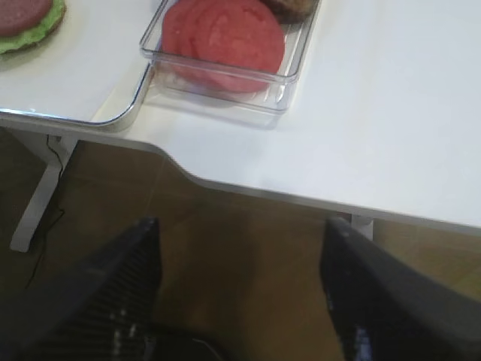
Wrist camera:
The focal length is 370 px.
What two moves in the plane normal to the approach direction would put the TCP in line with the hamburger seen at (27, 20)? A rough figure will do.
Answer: left by 20 centimetres, up by 7 centimetres
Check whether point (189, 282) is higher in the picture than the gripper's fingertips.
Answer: no
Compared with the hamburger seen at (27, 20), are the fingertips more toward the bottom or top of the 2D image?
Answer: bottom
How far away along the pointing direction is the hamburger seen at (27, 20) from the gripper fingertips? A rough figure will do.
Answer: 27 centimetres
